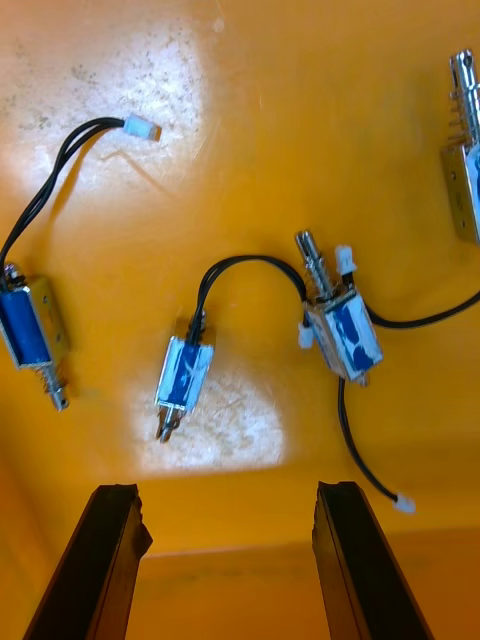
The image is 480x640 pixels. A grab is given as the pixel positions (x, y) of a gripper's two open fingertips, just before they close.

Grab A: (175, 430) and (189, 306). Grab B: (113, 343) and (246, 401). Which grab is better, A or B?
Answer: B

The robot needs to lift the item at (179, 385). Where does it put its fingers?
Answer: [[136, 356], [234, 380]]

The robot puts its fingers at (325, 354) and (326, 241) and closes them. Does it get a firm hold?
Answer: No

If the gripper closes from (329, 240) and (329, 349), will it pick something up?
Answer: No

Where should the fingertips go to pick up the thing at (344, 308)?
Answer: [[261, 320], [393, 277]]

